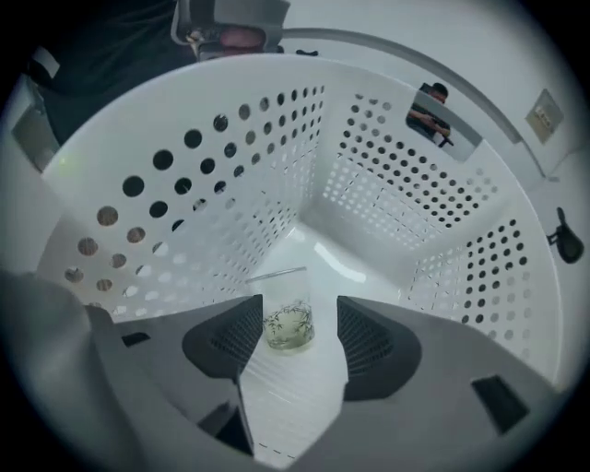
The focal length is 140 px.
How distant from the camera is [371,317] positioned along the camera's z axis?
67mm
